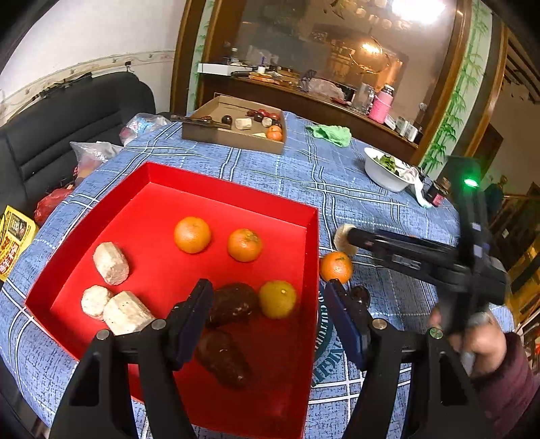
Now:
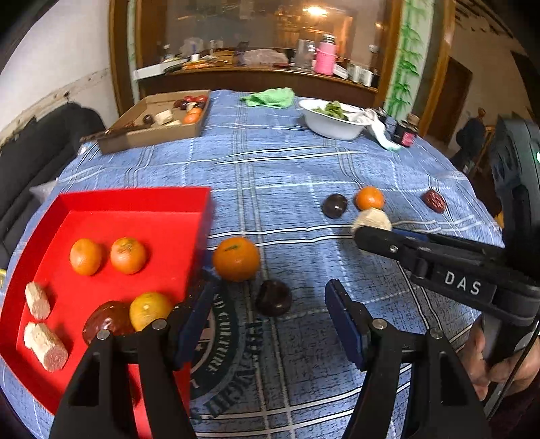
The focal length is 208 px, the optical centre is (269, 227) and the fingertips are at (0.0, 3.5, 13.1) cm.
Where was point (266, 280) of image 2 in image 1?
[355, 287]
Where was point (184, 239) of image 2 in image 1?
[293, 244]
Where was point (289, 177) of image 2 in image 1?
[360, 214]
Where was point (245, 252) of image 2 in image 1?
[348, 264]
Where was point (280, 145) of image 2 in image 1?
[349, 185]
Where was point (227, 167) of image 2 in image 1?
[316, 193]
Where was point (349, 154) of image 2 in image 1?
[398, 206]
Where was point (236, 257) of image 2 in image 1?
[343, 266]
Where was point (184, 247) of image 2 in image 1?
[296, 251]
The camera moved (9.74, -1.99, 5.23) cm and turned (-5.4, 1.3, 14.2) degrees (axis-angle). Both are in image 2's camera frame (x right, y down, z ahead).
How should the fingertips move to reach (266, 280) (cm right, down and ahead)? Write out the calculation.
Same point in image 1: (355, 287)
Lens distortion: too large to triangulate
Depth ≈ 14.7 cm
Right of the camera = (x − centre x) × depth / focal length = (266 − 269) × 14.7 / 208 = -0.2 cm
Down from the camera = (y − centre y) × depth / focal length = (280 − 227) × 14.7 / 208 = 3.7 cm
Offset = (right, down, depth) − fingertips = (-0.2, 3.7, 14.7) − (0.0, 3.5, 13.1) = (-0.2, 0.2, 1.6) cm
Between the fingers? maybe
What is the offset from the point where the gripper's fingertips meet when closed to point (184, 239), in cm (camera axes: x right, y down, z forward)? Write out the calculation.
Same point in image 1: (293, 244)
Lens distortion: small
Without the rotation = (293, 244) rotated by (5.4, -1.3, -14.2) degrees = (289, 219)
Disparity in x = 289 − 184 = 105 px
Pixels from centre = 289 − 269 = 20 px
Depth = (focal length × move right − pixels from centre × move ahead) / disparity = (208 × 9.74 − 20 × 5.23) / 105 = (2025.92 − 104.6) / 105 = 1921.32 / 105 = 18.3 cm
Right of the camera ≈ -8.0 cm
Down from the camera ≈ 1.1 cm
Offset = (right, down, depth) − fingertips = (-8.0, 1.1, 18.3) − (0.0, 3.5, 13.1) = (-8.0, -2.4, 5.2) cm
Between the fingers? no
